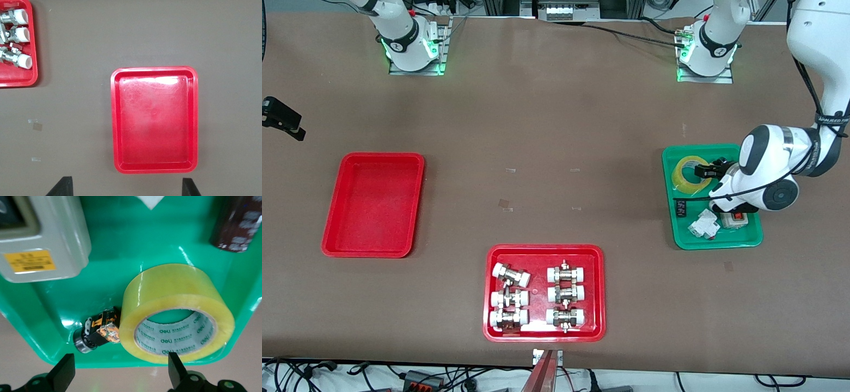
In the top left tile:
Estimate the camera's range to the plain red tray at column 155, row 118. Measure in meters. About 0.600 m
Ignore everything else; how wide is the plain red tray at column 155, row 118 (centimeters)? About 26.4 cm
